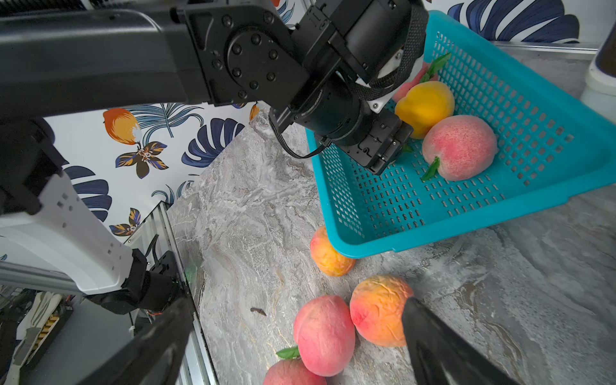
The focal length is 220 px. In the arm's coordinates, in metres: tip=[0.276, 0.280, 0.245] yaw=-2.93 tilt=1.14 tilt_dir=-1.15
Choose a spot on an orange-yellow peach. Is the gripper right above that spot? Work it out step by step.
Orange-yellow peach: pixel (379, 295)
Where the gripper would land: (369, 337)
Error right in the picture ≈ 0.019 m
Error up in the picture ≈ 0.034 m
Picture right, in the arm's axes = (cos(yaw), sin(yaw)) = (cos(-2.93), sin(-2.93)) = (-0.978, -0.210)
Picture up, in the arm's axes = (-sin(yaw), cos(yaw)) = (0.210, -0.978)
Move = error right × picture right + error up × picture up = 0.019 × (-0.978, -0.210) + 0.034 × (0.210, -0.978) = (-0.011, -0.037) m
Goal = tip + move = (0.276, 0.280) + (-0.011, -0.037) = (0.265, 0.243) m
Length of the move = √((-0.011)² + (-0.037)²) = 0.039 m
Lined up (within 0.02 m)? 0.039 ≥ 0.02, so no
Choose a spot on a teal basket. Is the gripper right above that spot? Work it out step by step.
Teal basket: pixel (537, 170)
Where the gripper would land: (369, 337)
Error right in the picture ≈ 0.210 m
Error up in the picture ≈ 0.143 m
Picture right, in the arm's axes = (cos(yaw), sin(yaw)) = (cos(-2.93), sin(-2.93)) = (-0.978, -0.210)
Picture up, in the arm's axes = (-sin(yaw), cos(yaw)) = (0.210, -0.978)
Move = error right × picture right + error up × picture up = 0.210 × (-0.978, -0.210) + 0.143 × (0.210, -0.978) = (-0.175, -0.184) m
Goal = tip + move = (0.276, 0.280) + (-0.175, -0.184) = (0.101, 0.096) m
Length of the move = √((-0.175)² + (-0.184)²) = 0.254 m
Lined up (within 0.02 m)? 0.254 ≥ 0.02, so no
